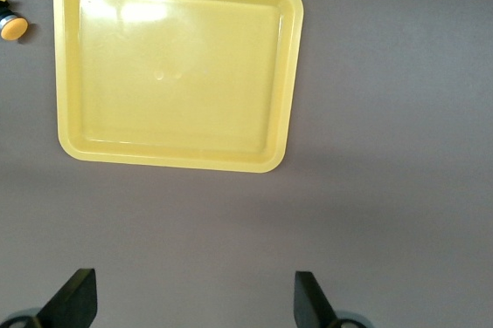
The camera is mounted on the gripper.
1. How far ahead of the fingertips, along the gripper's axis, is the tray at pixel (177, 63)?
351 mm along the approach axis.
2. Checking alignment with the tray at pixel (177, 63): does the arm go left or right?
Left, as far as I can tell.
